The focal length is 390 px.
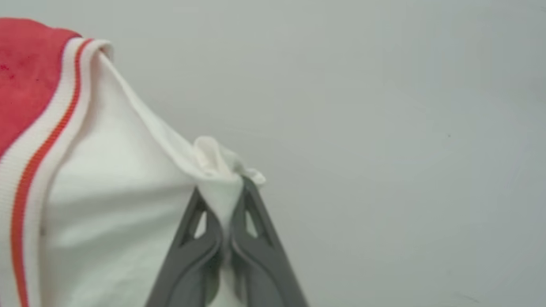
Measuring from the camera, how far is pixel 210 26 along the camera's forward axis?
48.5 centimetres

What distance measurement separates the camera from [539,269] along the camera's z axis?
0.56 m

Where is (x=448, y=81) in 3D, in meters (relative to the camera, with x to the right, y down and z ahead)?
(0.208, -0.086, 0.493)

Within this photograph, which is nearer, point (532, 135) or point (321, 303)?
point (532, 135)

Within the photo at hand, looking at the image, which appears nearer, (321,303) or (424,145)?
(424,145)

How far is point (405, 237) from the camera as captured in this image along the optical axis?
559mm

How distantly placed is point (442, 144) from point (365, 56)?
15.1 centimetres

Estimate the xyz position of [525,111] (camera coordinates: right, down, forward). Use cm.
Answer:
(30.2, -5.0, 49.9)

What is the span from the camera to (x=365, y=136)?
51.9cm

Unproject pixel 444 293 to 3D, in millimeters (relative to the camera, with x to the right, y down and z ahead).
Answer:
(248, 205, 585)

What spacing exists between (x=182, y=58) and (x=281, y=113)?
14.9 centimetres

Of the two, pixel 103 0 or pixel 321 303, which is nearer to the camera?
pixel 103 0

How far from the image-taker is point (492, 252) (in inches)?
22.07

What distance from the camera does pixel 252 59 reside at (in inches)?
19.50

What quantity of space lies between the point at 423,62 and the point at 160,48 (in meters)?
0.33

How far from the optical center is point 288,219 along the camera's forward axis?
0.56 metres

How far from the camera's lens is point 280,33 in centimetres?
48.5

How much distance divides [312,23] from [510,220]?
14.58 inches

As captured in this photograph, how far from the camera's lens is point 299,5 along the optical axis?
1.554ft

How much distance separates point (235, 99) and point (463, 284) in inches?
16.54

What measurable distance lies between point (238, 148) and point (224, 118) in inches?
1.79
